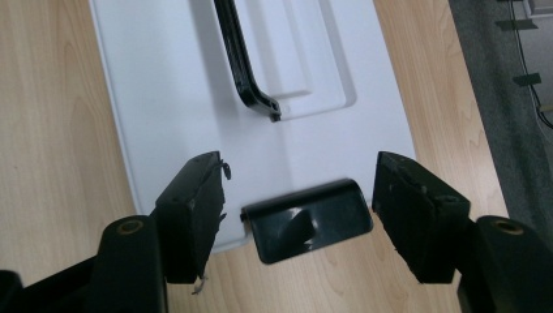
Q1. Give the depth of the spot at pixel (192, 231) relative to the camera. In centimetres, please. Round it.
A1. It's about 7 cm away.

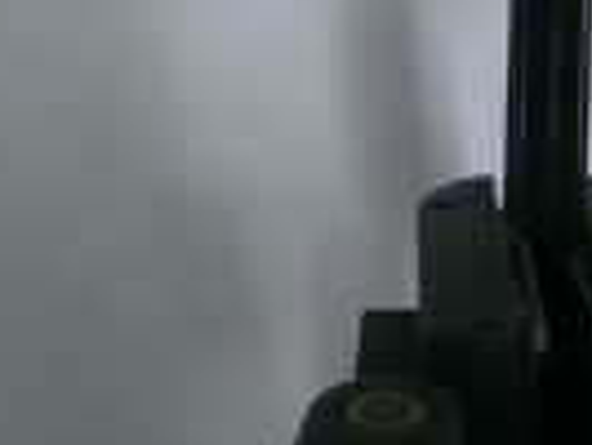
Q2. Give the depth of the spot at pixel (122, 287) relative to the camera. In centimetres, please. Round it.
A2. It's about 17 cm away.

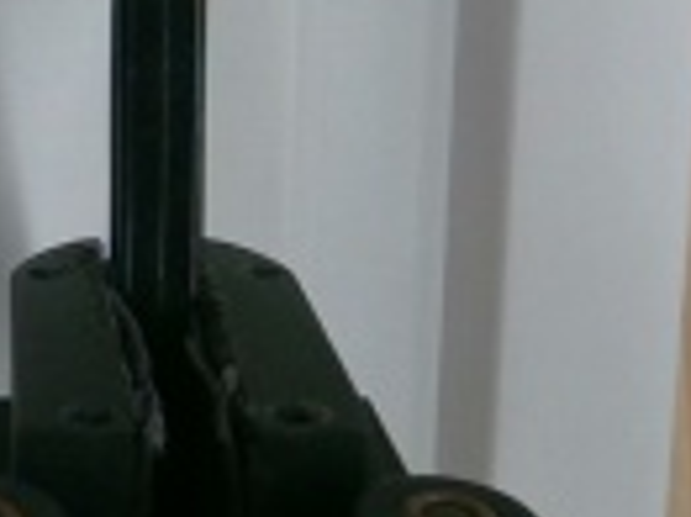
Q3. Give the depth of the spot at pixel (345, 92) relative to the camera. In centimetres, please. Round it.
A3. It's about 18 cm away.

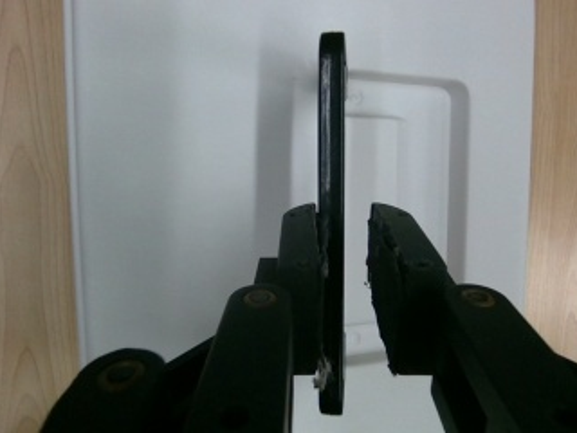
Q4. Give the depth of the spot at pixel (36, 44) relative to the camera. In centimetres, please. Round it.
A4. It's about 25 cm away.

